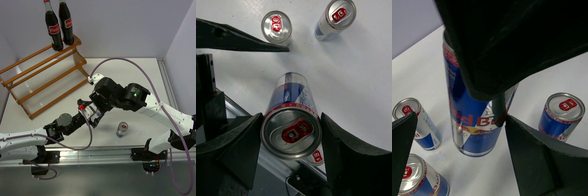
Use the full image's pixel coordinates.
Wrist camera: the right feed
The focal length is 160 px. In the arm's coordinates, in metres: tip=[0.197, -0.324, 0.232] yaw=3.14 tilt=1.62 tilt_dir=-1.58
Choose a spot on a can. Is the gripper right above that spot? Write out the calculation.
Can: at (469, 112)
Going straight down, the gripper lands at: (482, 182)
Error right in the image ≈ 0.014 m, ignoring height (the point only appears left of the landing spot because of the viewpoint)
Error up in the image ≈ -0.019 m, ignoring height (the point only appears above the landing spot because of the viewpoint)
Image right, in the arm's axes = (cos(yaw), sin(yaw)) = (cos(3.14), sin(3.14)) = (-1.000, 0.002)
Image up, in the arm's axes = (-sin(yaw), cos(yaw)) = (-0.002, -1.000)
Move = error right × image right + error up × image up = 0.014 × (-1.000, 0.002) + (-0.019) × (-0.002, -1.000) = (-0.014, 0.019) m
Target = tip + move = (0.197, -0.324) + (-0.014, 0.019) = (0.183, -0.305) m
Length of the move = √((-0.014)² + 0.019²) = 0.024 m
Lined up (within 0.02 m)? 0.024 ≥ 0.02, so no
